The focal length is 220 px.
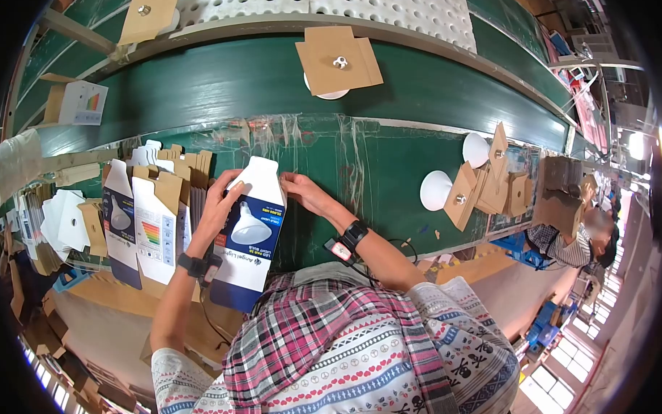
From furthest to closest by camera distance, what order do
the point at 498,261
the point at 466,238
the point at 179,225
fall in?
the point at 498,261
the point at 466,238
the point at 179,225

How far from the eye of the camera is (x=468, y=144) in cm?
57.6

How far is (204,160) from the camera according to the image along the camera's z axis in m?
0.441

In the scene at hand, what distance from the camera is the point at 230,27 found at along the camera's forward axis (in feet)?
1.090

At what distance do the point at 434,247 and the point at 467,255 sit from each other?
1.112 m

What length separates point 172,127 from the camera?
1.354ft

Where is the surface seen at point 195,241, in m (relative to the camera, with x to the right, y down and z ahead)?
(-0.240, 0.064, 0.339)

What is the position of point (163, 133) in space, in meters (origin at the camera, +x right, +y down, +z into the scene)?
(-0.410, -0.175, 0.409)

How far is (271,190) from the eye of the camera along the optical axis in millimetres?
397

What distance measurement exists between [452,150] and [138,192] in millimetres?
826

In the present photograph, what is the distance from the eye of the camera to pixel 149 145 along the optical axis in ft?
1.304

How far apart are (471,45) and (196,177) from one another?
90.1 centimetres

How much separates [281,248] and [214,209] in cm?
24.9

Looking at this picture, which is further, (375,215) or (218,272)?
(375,215)

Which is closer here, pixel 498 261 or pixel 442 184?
pixel 442 184

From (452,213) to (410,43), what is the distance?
446 millimetres

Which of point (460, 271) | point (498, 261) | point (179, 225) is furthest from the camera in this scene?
point (498, 261)

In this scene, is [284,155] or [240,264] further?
[284,155]

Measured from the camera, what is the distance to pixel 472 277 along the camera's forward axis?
172.4 centimetres

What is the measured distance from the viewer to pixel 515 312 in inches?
76.86

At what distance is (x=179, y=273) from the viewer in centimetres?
30.8

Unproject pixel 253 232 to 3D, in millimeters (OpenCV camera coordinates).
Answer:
(-148, 51, 408)

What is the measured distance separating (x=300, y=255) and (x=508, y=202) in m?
0.789
